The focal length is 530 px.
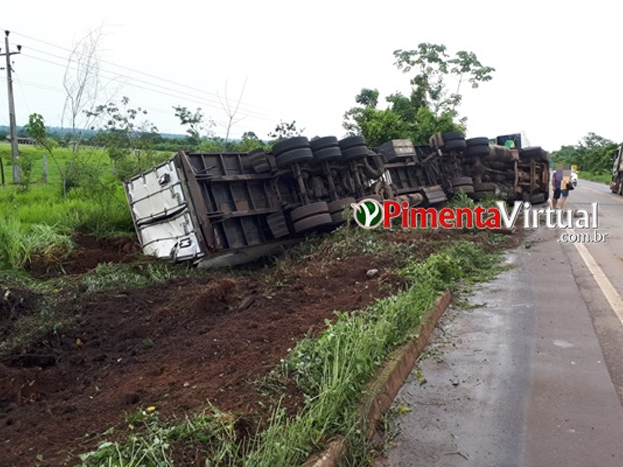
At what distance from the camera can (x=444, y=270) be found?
672 cm

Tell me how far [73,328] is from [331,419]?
3.45 metres

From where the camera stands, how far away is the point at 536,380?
4.04 metres

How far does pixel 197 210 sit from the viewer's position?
803cm

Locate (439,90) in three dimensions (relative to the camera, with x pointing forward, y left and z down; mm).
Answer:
(31194, -7557, -8443)

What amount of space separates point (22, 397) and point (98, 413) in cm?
105

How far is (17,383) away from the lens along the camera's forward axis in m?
4.12

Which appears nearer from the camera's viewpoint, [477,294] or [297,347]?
[297,347]

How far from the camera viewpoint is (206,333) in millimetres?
4925

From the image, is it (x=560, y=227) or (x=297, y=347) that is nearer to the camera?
(x=297, y=347)

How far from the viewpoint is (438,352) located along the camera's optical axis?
4.62m

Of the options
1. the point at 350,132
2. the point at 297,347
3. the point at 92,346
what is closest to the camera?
the point at 297,347

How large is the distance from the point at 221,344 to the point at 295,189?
5.49m

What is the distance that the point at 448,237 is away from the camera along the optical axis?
31.9ft

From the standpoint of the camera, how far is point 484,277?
7362 millimetres

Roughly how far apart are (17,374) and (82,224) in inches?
276

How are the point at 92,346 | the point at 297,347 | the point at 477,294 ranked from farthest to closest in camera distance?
1. the point at 477,294
2. the point at 92,346
3. the point at 297,347

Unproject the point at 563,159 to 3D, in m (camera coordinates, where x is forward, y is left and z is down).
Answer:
(76.47, -36.46, -10.71)

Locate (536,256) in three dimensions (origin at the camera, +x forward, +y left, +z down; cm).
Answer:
(897, -382, 39)

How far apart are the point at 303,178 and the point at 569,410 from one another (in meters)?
6.66

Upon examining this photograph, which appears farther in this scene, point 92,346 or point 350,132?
point 350,132

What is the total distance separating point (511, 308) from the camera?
5916 millimetres

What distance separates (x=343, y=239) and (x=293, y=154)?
5.75ft
